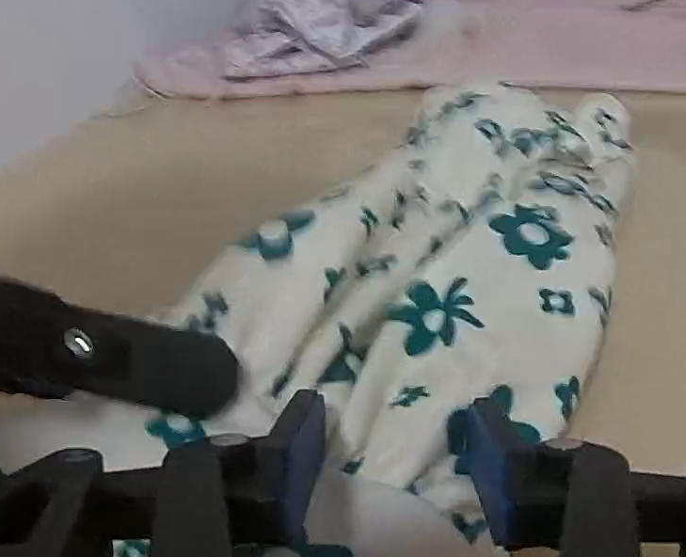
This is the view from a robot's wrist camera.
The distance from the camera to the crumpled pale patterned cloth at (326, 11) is 567 millimetres.
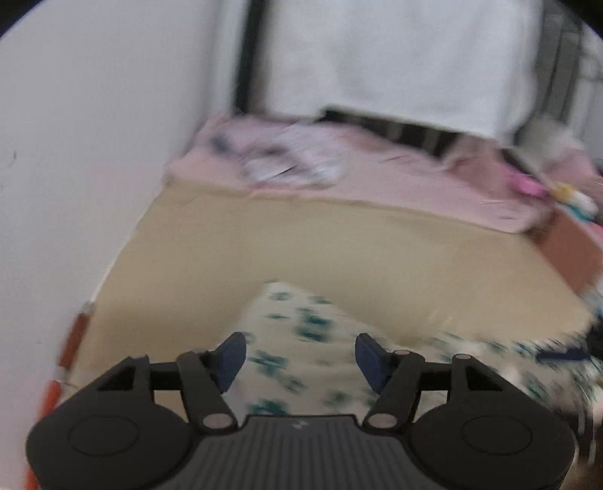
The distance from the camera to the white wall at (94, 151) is 206 millimetres.
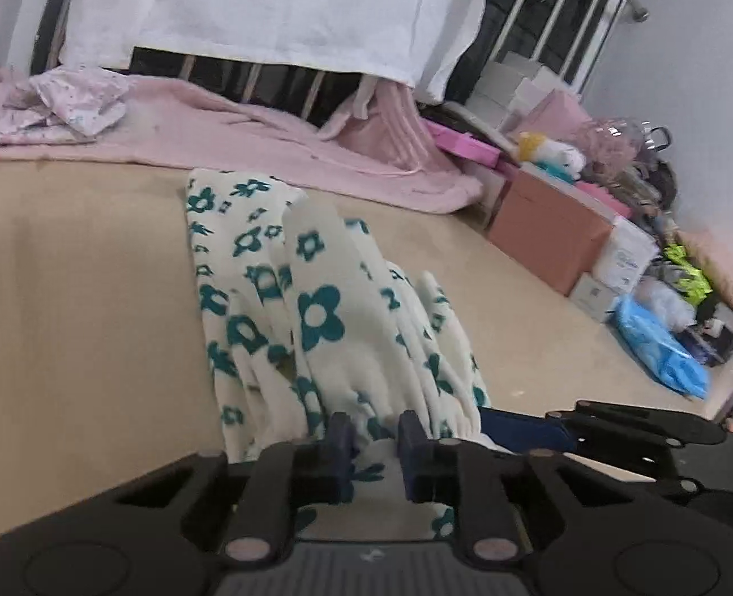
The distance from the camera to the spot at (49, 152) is 343 millimetres.
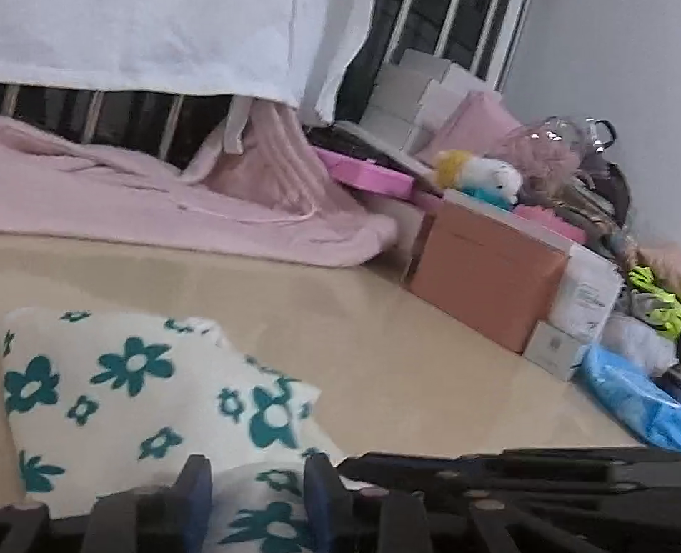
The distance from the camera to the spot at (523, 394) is 483 millimetres.
